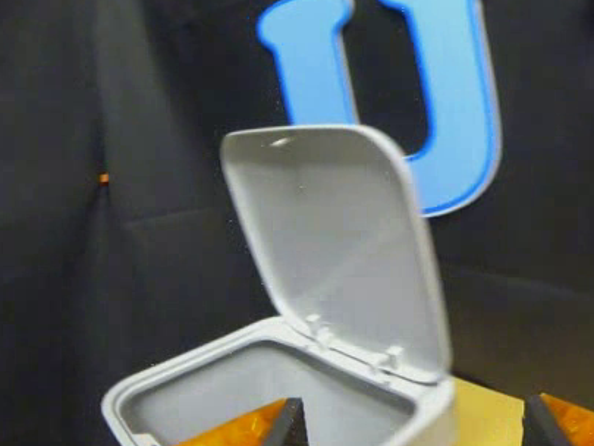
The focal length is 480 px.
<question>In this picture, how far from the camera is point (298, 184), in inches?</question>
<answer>14.8 inches</answer>
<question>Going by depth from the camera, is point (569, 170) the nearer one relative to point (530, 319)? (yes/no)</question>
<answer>yes</answer>
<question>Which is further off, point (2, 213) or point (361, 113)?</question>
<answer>point (2, 213)</answer>
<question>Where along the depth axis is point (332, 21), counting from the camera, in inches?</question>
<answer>23.2 inches</answer>
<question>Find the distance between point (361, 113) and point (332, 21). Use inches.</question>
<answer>6.1 inches</answer>
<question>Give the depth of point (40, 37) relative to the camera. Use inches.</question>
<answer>34.6 inches</answer>
